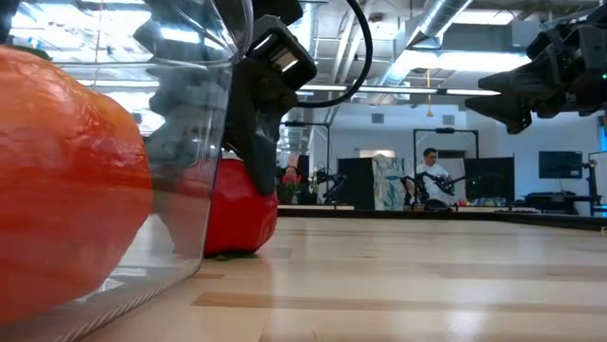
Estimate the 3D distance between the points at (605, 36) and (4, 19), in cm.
74.4
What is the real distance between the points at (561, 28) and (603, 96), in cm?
9.6
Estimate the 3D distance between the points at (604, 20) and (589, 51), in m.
0.136
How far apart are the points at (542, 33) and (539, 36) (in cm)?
1.1
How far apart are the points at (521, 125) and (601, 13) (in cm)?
15.9
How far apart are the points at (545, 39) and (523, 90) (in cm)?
9.9
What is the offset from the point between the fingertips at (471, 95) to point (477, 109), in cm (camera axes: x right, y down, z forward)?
2.1, 1.5, 2.3
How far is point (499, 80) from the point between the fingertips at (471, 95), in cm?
4.3
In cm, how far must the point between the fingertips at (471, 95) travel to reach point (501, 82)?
4.4
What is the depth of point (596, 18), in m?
0.402
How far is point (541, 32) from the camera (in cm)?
39.9
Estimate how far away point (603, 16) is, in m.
0.391
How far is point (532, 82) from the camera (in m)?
0.367
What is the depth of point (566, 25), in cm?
37.4
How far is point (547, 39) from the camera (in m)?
0.397
